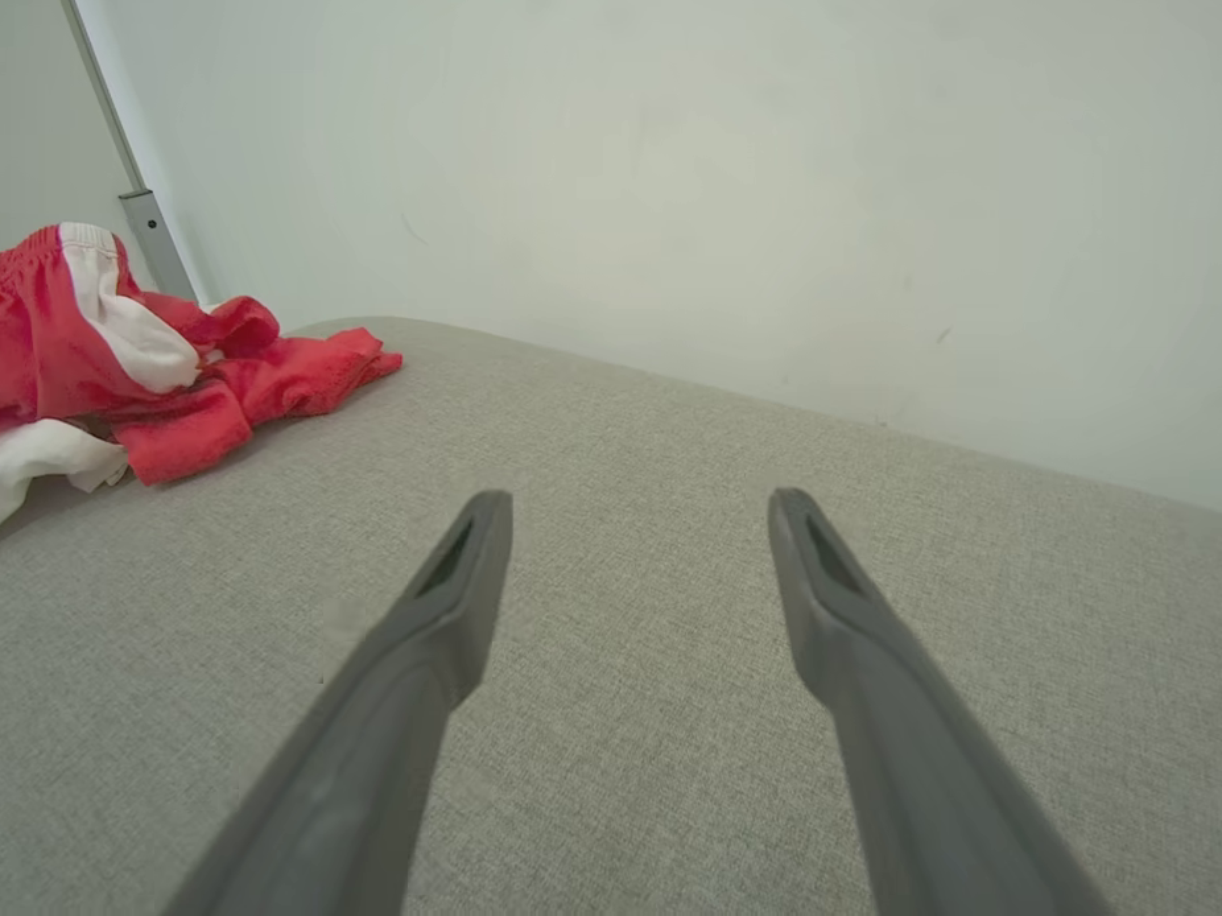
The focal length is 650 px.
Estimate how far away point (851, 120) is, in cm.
43.1
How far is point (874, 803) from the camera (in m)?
0.066
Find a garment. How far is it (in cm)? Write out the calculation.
Position in the image: (83, 357)
Edge pixels: (22, 243), (111, 480)
Size in pixels = sqrt((111 - 22)^2 + (480 - 243)^2) = 253 px
True size: about 12.2 cm
Distance from the camera = focal length * true size / size in pixels = 650 * 12.2 / 253 = 31.3 cm
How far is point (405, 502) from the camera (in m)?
0.286
